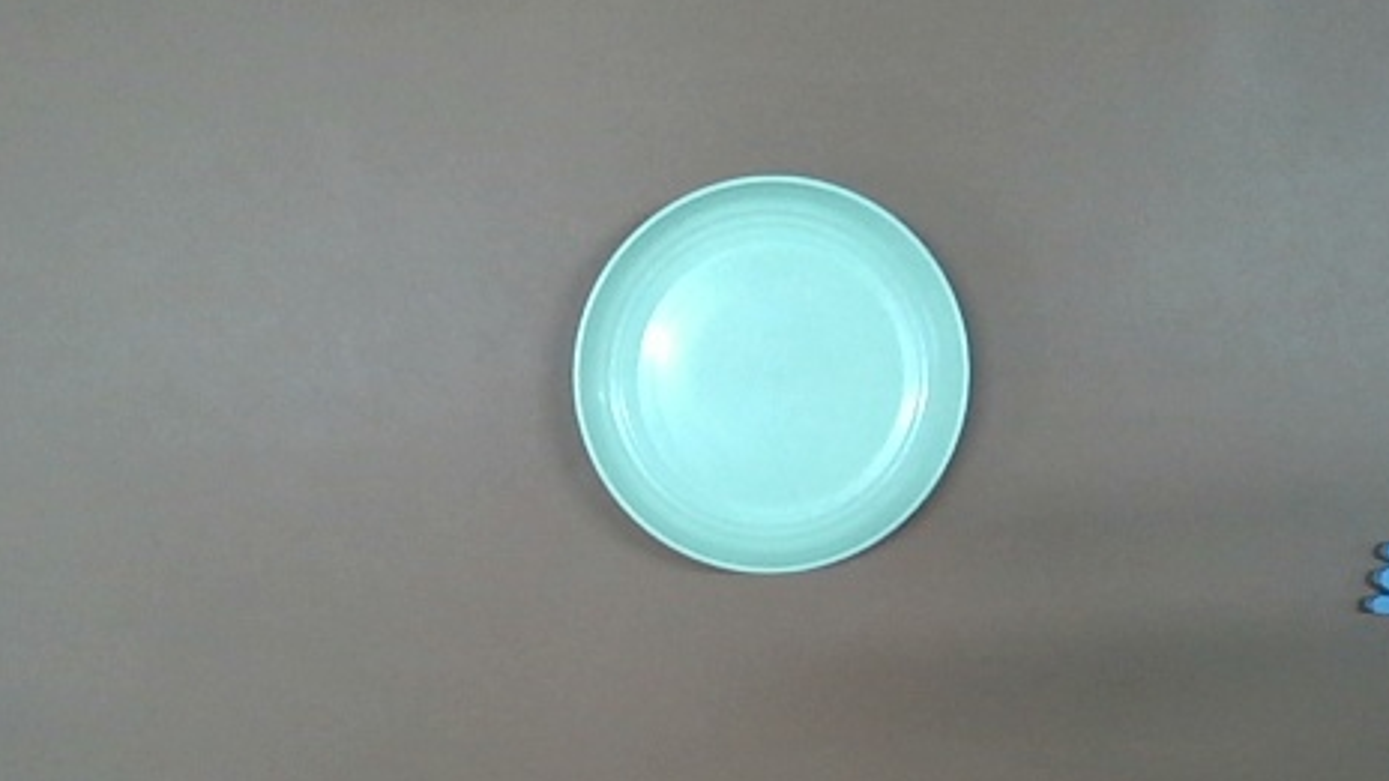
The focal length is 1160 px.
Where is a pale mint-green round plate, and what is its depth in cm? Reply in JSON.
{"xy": [770, 348], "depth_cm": 60.5}
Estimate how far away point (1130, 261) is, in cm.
60.1
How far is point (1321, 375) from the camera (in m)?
0.605
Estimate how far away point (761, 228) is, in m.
0.595
